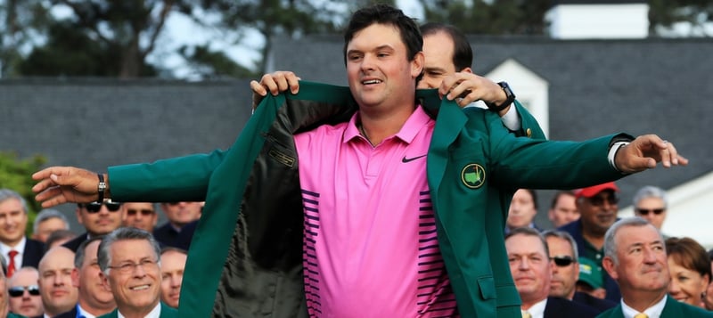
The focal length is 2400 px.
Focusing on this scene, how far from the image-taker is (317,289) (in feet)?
29.2

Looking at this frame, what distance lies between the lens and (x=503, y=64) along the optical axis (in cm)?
4186

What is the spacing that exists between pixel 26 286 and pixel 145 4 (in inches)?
2423

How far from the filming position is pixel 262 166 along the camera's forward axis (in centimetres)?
906

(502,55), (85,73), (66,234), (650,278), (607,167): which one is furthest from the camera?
(85,73)

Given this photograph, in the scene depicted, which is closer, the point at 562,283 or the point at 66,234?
the point at 562,283

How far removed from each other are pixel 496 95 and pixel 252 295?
3.90 ft

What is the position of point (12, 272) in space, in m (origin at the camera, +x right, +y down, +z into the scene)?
(-2.77, 0.91, 19.30)

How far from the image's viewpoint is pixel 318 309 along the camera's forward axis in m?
8.93

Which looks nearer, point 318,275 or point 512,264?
point 318,275

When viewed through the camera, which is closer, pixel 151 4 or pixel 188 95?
pixel 188 95

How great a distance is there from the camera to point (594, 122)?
43.1m

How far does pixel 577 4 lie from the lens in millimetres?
49763

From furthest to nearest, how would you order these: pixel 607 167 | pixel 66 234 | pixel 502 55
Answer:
pixel 502 55 > pixel 66 234 > pixel 607 167

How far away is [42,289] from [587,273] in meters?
3.75

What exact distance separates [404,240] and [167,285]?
6995 mm

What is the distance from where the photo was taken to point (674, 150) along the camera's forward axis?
7.64 meters

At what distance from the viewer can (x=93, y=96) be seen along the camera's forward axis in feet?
151

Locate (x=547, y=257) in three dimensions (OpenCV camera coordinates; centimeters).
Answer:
(114, 59, 1425)

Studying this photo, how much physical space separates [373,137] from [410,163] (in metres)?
0.33

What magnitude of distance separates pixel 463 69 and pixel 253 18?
67426 mm

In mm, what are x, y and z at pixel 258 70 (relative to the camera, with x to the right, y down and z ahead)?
(-3078, -2757, 74985)

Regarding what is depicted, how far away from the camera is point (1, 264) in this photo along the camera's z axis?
1370 centimetres
